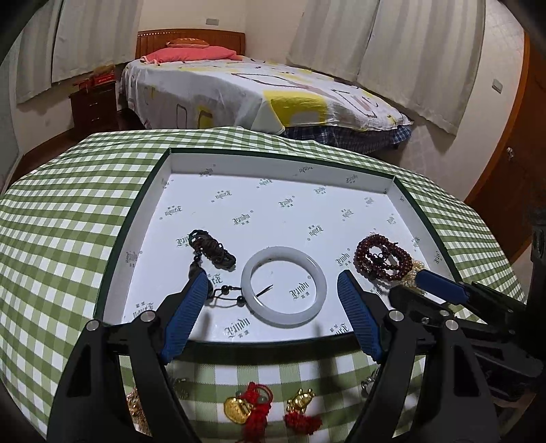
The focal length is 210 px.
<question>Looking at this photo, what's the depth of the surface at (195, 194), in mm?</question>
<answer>224 millimetres</answer>
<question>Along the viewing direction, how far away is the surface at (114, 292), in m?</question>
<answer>0.109 metres</answer>
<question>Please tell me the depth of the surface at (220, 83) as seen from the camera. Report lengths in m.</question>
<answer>0.460 metres</answer>
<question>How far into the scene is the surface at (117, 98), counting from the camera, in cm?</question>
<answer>138.2 centimetres</answer>
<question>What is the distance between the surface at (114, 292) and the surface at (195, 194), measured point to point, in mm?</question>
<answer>142 millimetres</answer>
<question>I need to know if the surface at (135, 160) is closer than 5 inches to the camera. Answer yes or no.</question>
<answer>no</answer>
